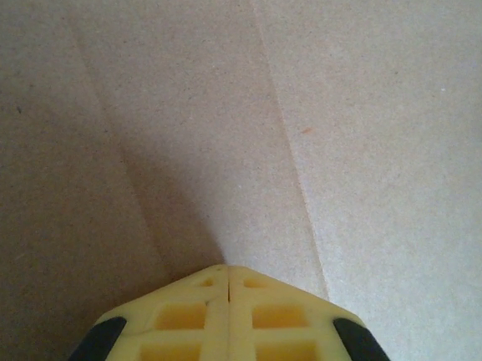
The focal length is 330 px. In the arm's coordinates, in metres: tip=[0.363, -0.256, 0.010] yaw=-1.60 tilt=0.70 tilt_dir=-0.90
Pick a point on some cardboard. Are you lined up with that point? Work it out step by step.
Cardboard: pixel (205, 110)
Spot straight below the gripper: (220, 279)
Gap right in the image ≈ -0.005 m
Gap up in the image ≈ 0.049 m
Image right, in the arm's axes = (cos(yaw), sin(yaw)) = (cos(-1.60), sin(-1.60)) = (-0.029, -1.000)
Image up, in the arm's axes = (-sin(yaw), cos(yaw)) = (1.000, -0.029)
Move = gap right × image right + gap up × image up = -0.005 × (-0.029, -1.000) + 0.049 × (1.000, -0.029) = (0.049, 0.004) m
Target = tip + move = (0.363, -0.256) + (0.049, 0.004) = (0.412, -0.252) m
Distance to move = √(0.049² + 0.004²) = 0.049 m
Lined up (within 0.02 m)? 0.049 ≥ 0.02, so no
